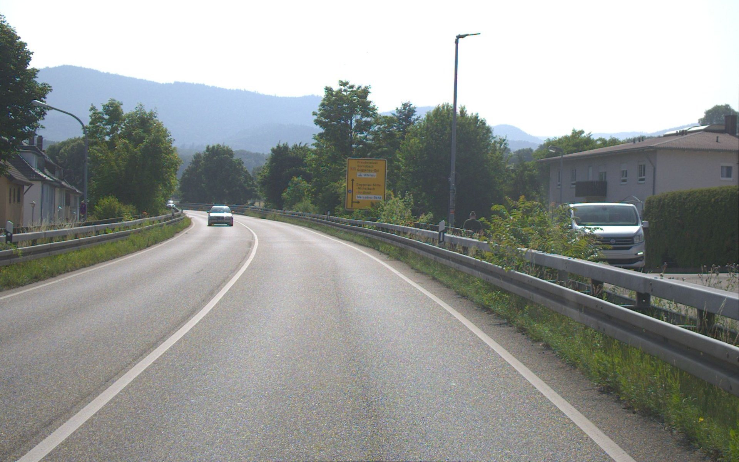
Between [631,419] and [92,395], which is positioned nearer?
[631,419]

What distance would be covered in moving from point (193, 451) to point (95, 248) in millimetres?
26588

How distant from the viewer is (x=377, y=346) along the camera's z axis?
14.1 meters

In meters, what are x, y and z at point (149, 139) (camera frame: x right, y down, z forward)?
(-12.49, -4.93, 75.67)

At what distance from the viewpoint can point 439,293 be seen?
22.5 m

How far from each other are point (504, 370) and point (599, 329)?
1364 millimetres

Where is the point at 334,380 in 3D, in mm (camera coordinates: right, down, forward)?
(-279, 1321, 11364)

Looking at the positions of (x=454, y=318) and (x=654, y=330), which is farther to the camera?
(x=454, y=318)

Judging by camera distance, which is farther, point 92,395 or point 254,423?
point 92,395

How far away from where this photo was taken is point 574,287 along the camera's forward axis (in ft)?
51.7

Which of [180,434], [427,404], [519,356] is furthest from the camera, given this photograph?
[519,356]

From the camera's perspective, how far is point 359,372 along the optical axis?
12.0m

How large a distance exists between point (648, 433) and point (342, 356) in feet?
15.9

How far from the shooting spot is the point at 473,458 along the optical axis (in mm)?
8075

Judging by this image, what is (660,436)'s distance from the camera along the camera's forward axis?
871cm

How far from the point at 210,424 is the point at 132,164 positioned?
6354 cm

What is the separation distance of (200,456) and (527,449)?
79.8 inches

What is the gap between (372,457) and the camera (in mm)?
8010

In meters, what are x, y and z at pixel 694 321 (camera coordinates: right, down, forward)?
(2.56, 0.74, 10.34)

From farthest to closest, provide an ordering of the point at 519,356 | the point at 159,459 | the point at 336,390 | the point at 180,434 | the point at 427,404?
the point at 519,356, the point at 336,390, the point at 427,404, the point at 180,434, the point at 159,459

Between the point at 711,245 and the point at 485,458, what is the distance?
146ft

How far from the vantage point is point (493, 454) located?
8.13 metres

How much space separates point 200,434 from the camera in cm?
878
